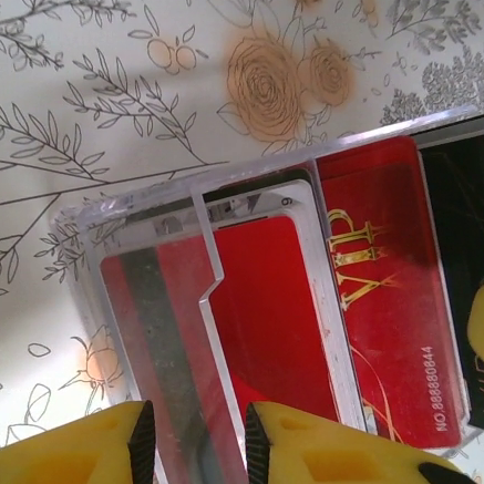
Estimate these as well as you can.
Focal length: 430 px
Q1. To avoid crossing, the arm entering from the image's left edge should take which object, the cards at <277, 318> or the black card at <482, 207>?
A1. the cards

Q2. If this photo were flipped vertically, top to bottom, would the cards at <277, 318> be on the right or left side of the black card at <482, 207>?
A2. left

